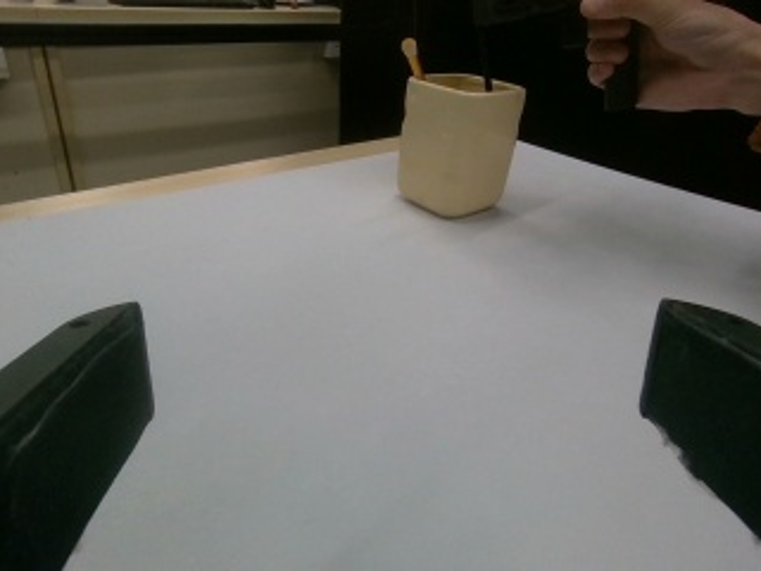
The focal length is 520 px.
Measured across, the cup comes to 4 inches.
